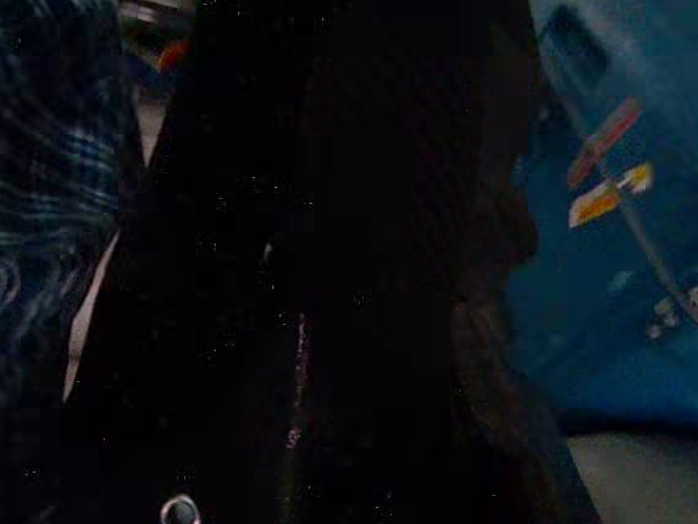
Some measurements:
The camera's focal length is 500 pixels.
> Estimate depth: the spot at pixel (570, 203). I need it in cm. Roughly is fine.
43 cm
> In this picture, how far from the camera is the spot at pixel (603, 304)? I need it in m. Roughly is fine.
0.38 m
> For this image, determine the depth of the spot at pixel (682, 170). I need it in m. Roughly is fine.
0.33 m
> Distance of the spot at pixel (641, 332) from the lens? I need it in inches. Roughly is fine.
14 in
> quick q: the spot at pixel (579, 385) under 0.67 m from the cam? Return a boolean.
true
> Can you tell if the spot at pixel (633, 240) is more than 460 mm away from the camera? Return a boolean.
false
